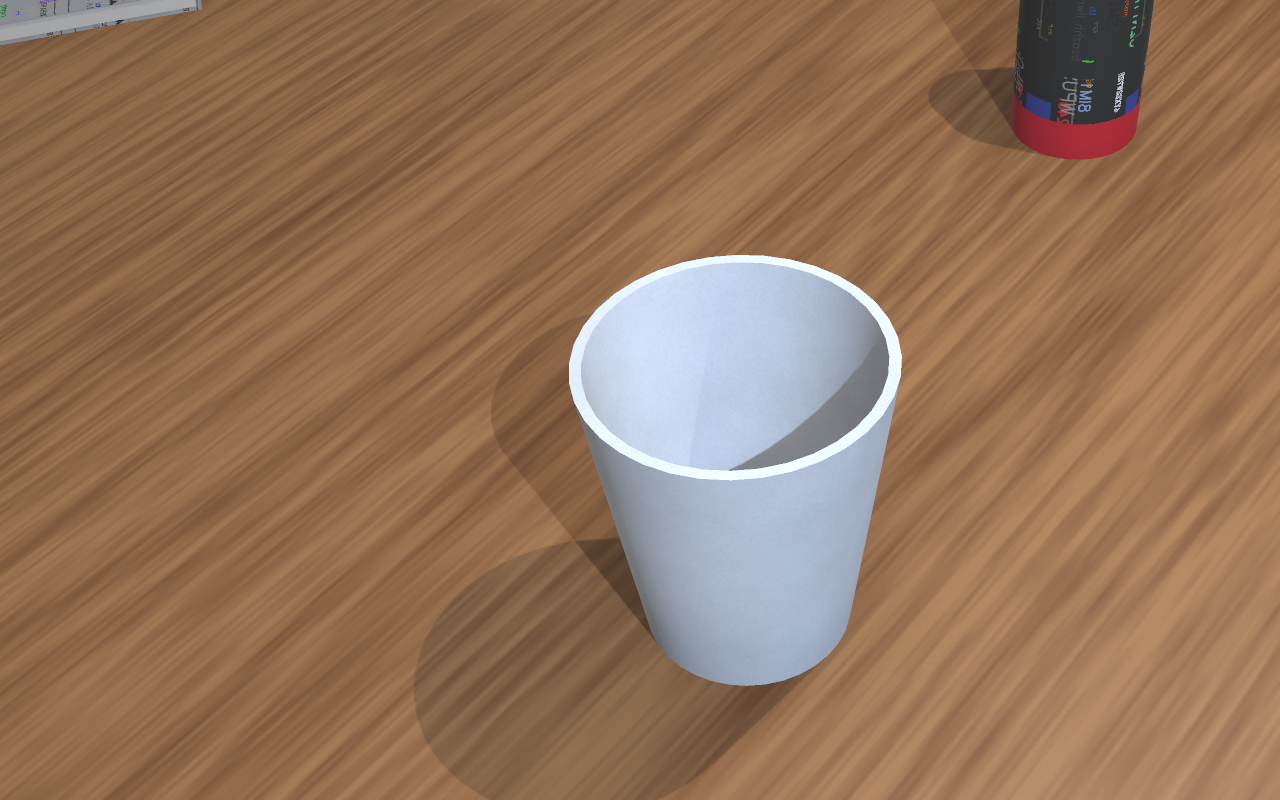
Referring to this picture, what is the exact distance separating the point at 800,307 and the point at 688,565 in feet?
0.25

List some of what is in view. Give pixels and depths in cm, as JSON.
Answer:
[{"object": "cup", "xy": [732, 405], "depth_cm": 48.8}]

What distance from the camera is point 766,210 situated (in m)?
0.63

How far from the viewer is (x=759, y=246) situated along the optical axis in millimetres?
612

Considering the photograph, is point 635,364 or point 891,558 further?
point 891,558

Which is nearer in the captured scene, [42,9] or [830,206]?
[830,206]

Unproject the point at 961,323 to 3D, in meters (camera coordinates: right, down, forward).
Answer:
(0.103, -0.025, 0.575)

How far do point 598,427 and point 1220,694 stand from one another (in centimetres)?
18.0

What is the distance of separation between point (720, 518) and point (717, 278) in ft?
0.25

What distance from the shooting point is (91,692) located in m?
0.49

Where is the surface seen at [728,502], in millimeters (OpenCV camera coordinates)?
(20, 24, 413)

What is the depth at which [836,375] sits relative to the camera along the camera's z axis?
1.532 feet

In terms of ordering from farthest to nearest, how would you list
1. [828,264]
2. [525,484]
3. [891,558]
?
[828,264] > [525,484] > [891,558]

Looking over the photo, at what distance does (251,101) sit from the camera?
703 mm

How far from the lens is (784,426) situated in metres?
0.49

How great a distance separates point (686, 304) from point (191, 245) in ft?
0.80

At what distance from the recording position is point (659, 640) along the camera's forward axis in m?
0.48

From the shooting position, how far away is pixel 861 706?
47.0cm
